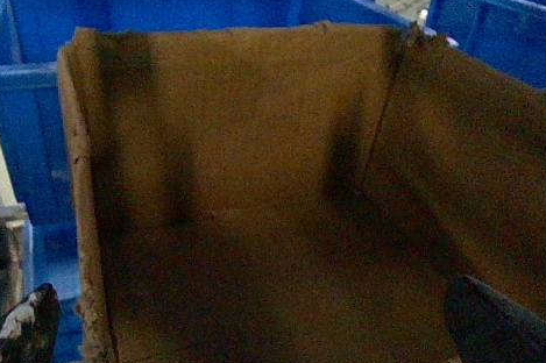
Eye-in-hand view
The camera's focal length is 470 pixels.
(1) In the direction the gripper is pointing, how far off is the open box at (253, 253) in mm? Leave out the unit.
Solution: 282
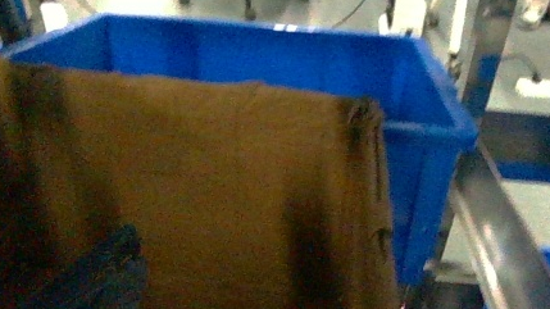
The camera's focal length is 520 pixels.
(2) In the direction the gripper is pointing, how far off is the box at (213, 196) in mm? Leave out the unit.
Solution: 247
